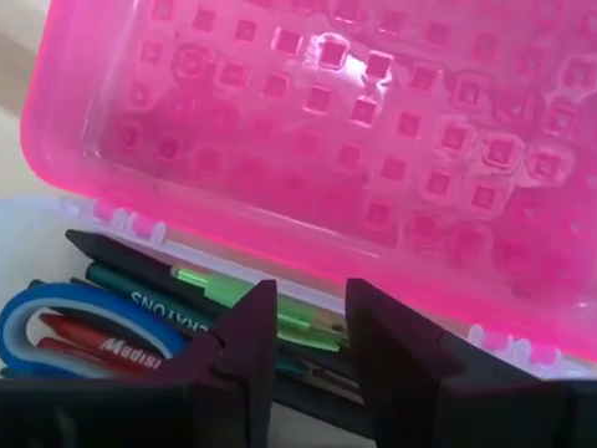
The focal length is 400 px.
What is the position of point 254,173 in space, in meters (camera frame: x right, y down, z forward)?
(-0.018, -0.020, 0.160)

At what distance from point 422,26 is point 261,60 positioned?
6.4 centimetres

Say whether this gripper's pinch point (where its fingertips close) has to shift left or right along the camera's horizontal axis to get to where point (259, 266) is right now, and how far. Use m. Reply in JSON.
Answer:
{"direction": "left", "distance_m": 0.019}

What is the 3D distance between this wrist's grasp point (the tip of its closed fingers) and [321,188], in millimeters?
60

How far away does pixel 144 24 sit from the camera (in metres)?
0.160

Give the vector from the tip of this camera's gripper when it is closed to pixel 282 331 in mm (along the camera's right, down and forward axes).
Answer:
(-9, 18, 29)

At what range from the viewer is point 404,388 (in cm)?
7.1

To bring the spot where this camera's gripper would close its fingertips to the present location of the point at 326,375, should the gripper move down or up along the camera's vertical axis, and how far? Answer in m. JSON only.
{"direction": "down", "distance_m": 0.034}

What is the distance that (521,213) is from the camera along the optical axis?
0.516 ft

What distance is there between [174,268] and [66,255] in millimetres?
49

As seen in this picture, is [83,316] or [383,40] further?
[383,40]

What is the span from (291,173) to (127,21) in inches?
3.63

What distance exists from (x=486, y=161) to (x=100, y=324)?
155 mm

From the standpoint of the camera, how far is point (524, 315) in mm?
157

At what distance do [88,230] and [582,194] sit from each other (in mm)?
189

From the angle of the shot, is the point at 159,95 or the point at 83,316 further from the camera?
the point at 159,95

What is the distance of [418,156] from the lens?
15.9 cm

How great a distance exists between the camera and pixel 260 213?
0.522ft

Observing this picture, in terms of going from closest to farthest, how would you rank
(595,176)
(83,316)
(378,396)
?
(378,396) < (83,316) < (595,176)

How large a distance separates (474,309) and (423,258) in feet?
0.088

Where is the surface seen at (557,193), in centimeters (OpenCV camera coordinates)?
(9.8, -1.2, 15.8)

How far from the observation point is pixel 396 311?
85 millimetres

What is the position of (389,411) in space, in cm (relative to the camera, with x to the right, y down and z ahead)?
(1.7, 3.6, 7.7)

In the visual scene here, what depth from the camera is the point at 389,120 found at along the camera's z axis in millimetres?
159

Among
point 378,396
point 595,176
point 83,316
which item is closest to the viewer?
point 378,396

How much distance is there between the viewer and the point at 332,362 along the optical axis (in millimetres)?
140
